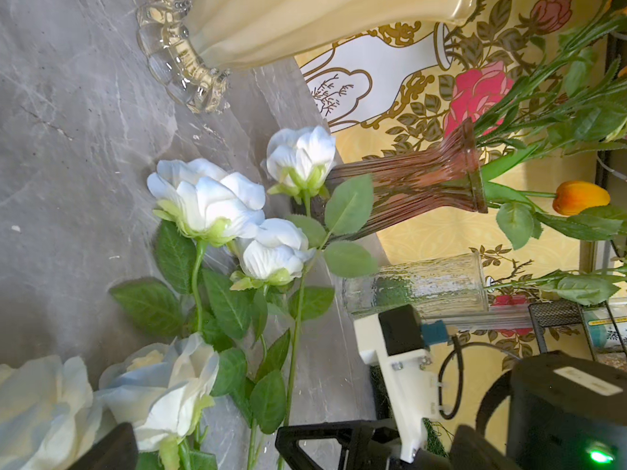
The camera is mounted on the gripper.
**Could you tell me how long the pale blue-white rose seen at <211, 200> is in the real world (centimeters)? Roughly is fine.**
9 centimeters.

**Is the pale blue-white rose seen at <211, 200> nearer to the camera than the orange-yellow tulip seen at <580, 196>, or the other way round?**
The pale blue-white rose.

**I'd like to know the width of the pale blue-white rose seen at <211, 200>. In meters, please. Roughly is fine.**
0.05 meters.

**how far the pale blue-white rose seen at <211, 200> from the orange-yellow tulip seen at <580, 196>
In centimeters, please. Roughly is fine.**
36 centimeters.

